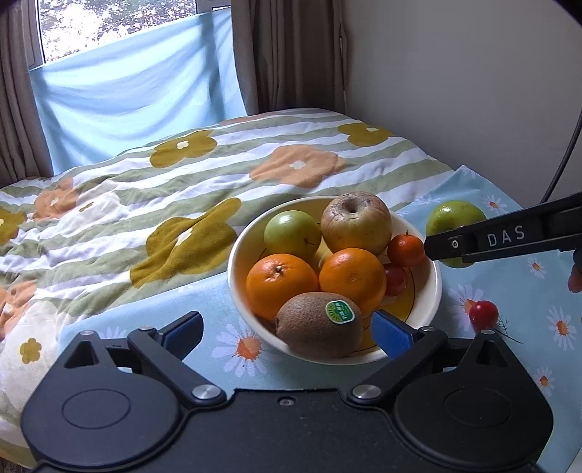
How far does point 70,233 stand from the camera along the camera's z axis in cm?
65.0

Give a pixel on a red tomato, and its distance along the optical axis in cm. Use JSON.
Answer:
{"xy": [394, 279], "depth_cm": 23.5}

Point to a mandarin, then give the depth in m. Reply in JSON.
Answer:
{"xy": [405, 250], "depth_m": 0.240}

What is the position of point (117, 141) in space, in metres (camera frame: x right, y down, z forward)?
(-0.907, -0.594, 1.158)

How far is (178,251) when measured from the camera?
551mm

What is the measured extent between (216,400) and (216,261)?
1.633 ft

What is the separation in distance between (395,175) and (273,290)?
0.66 m

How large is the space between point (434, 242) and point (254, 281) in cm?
13.8

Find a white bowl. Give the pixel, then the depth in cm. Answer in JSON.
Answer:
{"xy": [234, 262], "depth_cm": 25.1}

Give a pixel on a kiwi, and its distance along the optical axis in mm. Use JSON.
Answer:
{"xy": [318, 324], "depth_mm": 174}

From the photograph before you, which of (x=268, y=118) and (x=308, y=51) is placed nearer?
(x=268, y=118)

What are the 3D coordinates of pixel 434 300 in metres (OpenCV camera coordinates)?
(0.128, 0.042, 0.208)

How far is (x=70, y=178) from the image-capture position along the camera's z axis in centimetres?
83.3

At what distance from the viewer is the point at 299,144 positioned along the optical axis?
2.944ft

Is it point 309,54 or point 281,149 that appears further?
point 309,54

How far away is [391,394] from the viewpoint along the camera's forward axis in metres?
0.06

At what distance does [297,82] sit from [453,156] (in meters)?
0.89

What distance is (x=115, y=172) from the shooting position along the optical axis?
83.4 centimetres

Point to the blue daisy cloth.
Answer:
[527, 290]

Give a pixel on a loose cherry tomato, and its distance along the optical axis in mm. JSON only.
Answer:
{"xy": [482, 314], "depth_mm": 206}

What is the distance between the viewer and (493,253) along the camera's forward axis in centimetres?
9.9

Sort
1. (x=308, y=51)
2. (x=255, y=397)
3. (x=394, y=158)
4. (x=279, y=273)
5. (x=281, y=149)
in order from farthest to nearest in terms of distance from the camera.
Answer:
(x=308, y=51) > (x=281, y=149) > (x=394, y=158) > (x=279, y=273) > (x=255, y=397)

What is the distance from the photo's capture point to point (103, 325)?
0.786 ft
